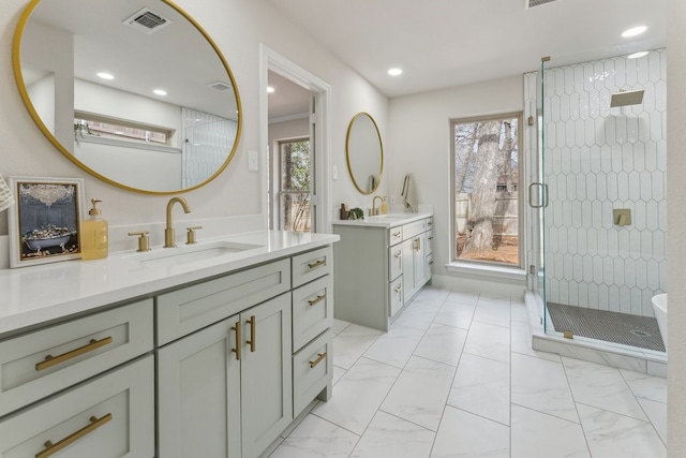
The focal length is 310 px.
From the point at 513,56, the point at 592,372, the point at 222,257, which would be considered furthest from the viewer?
the point at 513,56

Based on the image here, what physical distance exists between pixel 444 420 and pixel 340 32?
105 inches

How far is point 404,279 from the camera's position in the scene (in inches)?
110

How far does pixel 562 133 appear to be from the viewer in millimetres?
2875

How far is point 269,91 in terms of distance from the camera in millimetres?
3494

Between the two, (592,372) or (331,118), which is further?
(331,118)

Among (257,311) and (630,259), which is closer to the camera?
(257,311)

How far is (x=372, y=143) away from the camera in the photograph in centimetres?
346

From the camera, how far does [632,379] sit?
1790 mm

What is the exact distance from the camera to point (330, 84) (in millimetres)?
2678

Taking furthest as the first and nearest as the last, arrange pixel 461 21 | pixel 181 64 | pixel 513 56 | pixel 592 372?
pixel 513 56 → pixel 461 21 → pixel 592 372 → pixel 181 64

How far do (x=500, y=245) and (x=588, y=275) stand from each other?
88 cm

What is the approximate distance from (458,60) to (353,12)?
1264mm

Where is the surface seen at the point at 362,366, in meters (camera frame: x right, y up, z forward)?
(0.13, -0.88, 1.98)

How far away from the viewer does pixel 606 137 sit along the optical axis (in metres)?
2.68

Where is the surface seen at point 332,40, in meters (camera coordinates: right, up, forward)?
(-0.08, 1.53, 2.49)

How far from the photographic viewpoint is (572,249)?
2861mm

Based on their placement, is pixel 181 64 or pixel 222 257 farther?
pixel 181 64

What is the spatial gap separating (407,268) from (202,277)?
7.40 ft

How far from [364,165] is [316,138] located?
2.71 feet

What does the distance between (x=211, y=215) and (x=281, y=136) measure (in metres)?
3.24

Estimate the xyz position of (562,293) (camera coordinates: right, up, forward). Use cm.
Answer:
(210, -62, 294)

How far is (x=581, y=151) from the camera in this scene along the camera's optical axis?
9.17 feet
